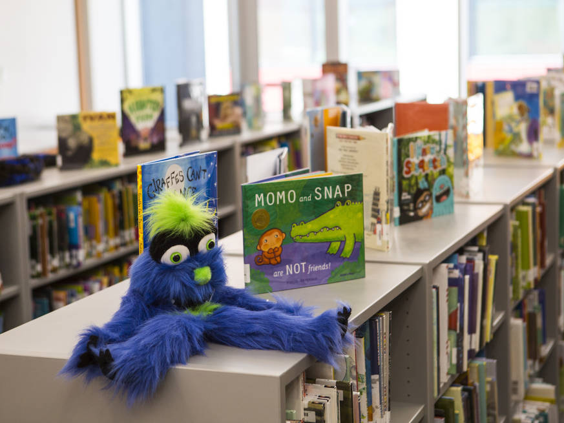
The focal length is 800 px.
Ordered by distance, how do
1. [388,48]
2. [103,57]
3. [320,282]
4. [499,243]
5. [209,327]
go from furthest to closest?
[388,48] → [103,57] → [499,243] → [320,282] → [209,327]

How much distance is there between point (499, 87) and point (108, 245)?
189 cm

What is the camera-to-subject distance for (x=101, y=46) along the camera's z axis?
5.91m

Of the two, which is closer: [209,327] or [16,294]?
[209,327]

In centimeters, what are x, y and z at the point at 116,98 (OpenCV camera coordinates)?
(-126, -86, 606)

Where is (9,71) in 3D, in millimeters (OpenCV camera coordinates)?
(-1700, -875, 4992)

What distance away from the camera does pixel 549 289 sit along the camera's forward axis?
3383 millimetres

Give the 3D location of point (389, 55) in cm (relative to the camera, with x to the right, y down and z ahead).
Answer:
(104, -151, 769)

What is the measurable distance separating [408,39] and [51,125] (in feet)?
12.3

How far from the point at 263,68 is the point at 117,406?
6465mm

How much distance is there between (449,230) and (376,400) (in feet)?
2.30

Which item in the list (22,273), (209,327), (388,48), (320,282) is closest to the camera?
(209,327)

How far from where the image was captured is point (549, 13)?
752 centimetres

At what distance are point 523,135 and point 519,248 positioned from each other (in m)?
0.77

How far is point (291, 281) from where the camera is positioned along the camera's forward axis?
1763 millimetres

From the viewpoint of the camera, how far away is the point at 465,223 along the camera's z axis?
7.88ft

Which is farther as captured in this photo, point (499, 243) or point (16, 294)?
point (16, 294)

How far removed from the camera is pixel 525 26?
764cm

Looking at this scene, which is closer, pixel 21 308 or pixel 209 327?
pixel 209 327

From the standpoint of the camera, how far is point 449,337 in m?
2.21

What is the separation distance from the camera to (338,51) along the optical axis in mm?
7537

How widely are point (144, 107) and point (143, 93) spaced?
0.23 ft

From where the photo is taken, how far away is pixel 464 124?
274 centimetres
